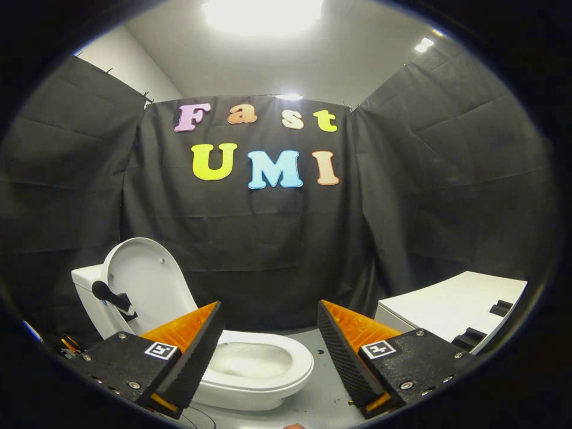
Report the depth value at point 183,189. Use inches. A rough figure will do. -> 44 inches
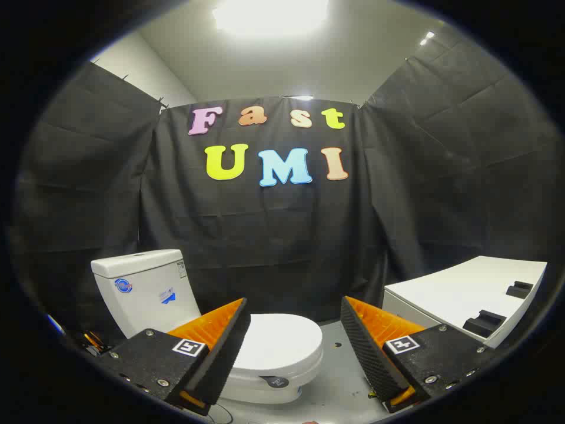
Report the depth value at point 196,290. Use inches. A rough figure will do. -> 45 inches
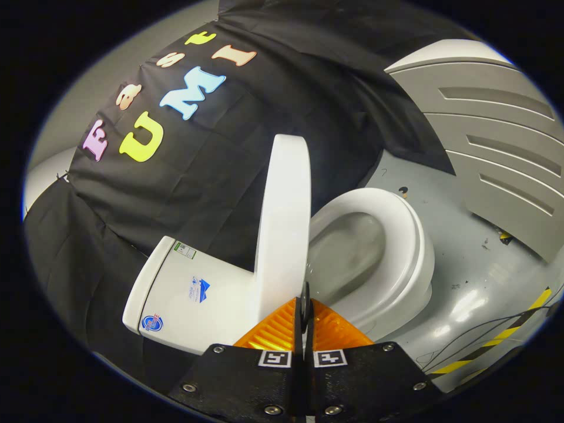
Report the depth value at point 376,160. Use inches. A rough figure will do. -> 45 inches
